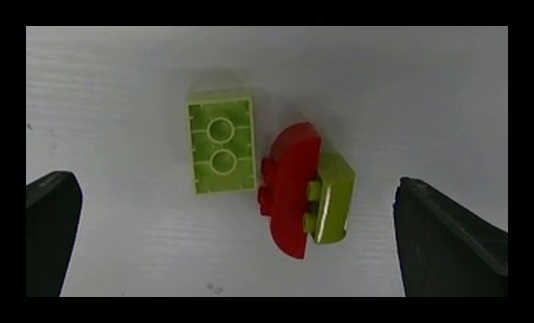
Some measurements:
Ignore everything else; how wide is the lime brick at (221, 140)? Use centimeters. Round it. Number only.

3

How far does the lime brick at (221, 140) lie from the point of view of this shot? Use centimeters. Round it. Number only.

29

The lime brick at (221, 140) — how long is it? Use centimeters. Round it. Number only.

5

